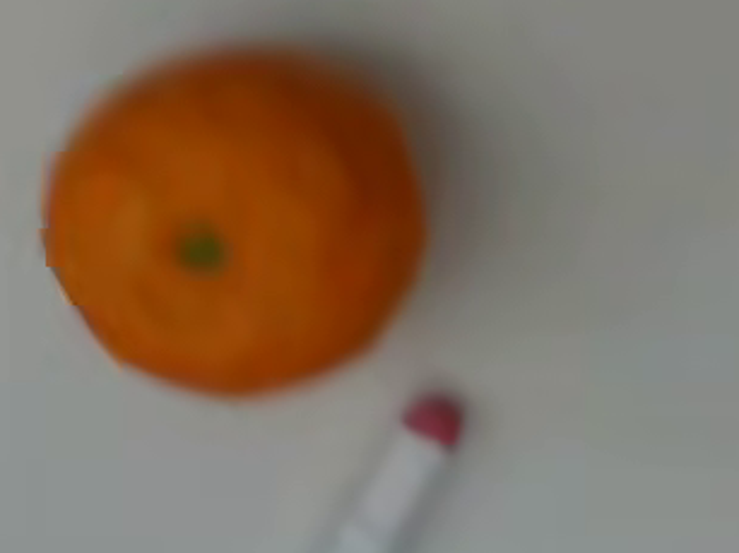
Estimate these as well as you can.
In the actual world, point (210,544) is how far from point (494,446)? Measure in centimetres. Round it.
About 7 centimetres apart.
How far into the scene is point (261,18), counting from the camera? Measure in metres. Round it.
I'd say 0.31 metres.
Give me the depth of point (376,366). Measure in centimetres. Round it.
32 centimetres or so.
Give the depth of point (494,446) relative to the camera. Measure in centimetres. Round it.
32 centimetres.
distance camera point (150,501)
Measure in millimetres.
329 millimetres, roughly.
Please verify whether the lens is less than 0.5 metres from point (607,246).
yes
